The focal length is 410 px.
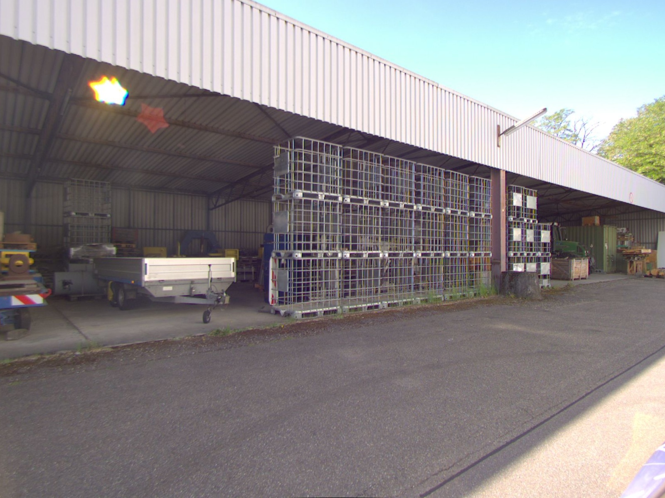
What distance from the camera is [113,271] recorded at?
9.19 metres

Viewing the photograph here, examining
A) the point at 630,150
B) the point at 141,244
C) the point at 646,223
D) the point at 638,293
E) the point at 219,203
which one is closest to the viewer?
the point at 638,293

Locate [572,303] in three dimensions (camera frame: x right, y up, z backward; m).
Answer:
(6.42, -1.40, -10.96)

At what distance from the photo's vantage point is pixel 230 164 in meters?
17.3

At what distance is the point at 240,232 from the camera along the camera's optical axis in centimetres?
2287

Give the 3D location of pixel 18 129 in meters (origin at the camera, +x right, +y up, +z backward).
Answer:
(-9.13, 3.35, -12.11)

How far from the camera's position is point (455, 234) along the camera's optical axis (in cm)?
1137

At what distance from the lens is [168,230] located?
2042 cm

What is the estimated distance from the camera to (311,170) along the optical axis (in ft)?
27.6

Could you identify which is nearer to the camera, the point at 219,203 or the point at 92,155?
the point at 92,155

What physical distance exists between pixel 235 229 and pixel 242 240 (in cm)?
72

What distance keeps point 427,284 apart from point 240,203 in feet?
46.3

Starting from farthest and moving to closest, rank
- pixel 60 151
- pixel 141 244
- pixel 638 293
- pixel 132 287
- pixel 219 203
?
pixel 219 203 → pixel 141 244 → pixel 60 151 → pixel 638 293 → pixel 132 287

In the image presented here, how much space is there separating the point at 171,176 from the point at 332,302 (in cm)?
1261

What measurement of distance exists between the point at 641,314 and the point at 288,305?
7830 millimetres

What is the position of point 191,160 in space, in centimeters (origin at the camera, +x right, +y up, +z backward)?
(-553, 336, -1632)

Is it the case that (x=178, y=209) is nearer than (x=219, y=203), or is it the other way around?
(x=178, y=209)

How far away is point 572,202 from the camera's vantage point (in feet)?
107

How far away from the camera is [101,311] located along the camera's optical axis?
8.85 m

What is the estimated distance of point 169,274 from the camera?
7963mm

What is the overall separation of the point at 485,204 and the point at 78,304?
12385mm

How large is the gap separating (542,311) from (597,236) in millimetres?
19259

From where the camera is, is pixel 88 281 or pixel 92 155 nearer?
pixel 88 281
